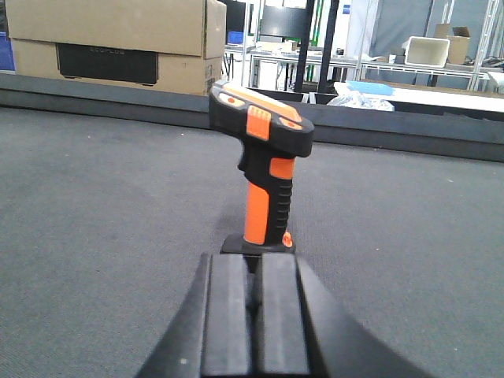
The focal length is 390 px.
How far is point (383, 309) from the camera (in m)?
0.367
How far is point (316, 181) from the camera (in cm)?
67.4
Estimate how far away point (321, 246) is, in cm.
47.0
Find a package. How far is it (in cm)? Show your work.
Location: (146, 70)
Endpoints: (113, 84), (116, 49)
Span in the image = √((116 - 113)² + (84 - 49)²) = 35 px
Real span ≈ 8.5 cm
Distance from the camera = focal length · real span / span in the image = 390 · 8.5 / 35 = 94.7 cm
